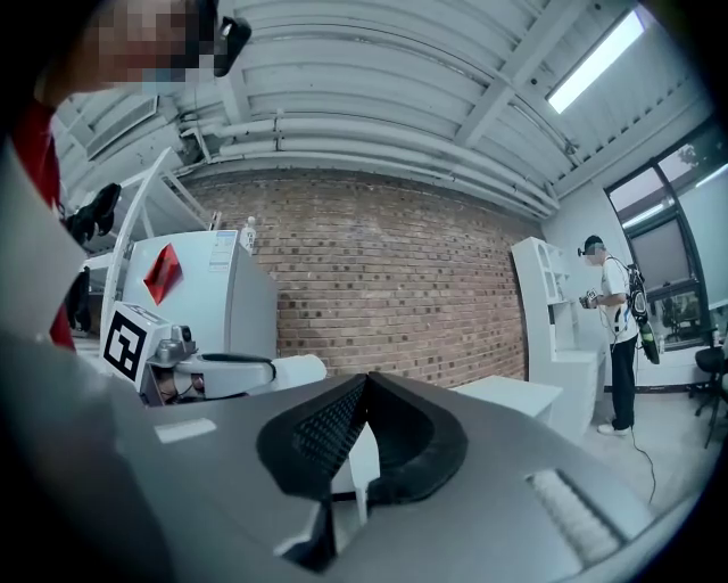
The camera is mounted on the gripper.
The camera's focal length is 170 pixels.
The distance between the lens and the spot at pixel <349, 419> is 84 mm.
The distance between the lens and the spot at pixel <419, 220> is 1312 mm.
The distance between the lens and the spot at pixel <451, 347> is 1120 mm.
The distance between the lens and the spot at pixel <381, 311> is 1083 mm.
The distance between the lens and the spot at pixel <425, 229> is 1303 mm.
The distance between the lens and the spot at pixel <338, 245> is 1126 mm.
